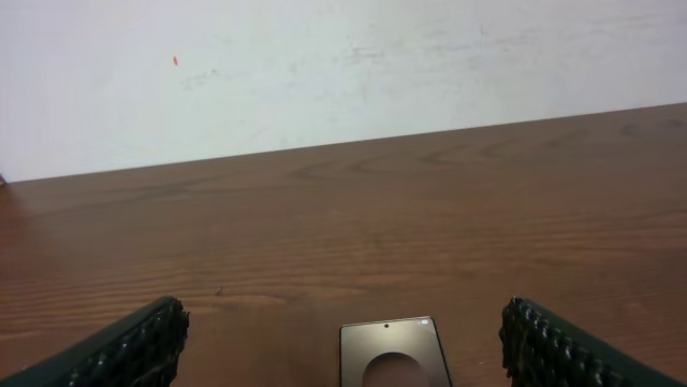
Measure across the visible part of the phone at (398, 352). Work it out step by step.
True size ≈ 7.5 cm
Opposite edges: (339, 352), (442, 352)
Size in the image = 442 − 339 = 103 px
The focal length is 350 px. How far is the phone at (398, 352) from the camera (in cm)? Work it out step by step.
Depth = focal length × true size / size in the image = 350 × 7.5 / 103 = 25.5 cm
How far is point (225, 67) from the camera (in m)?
0.52
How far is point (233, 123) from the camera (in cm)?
56.2
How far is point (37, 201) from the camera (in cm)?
51.9
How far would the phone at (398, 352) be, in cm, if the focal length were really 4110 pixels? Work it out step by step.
Depth = focal length × true size / size in the image = 4110 × 7.5 / 103 = 299.3 cm
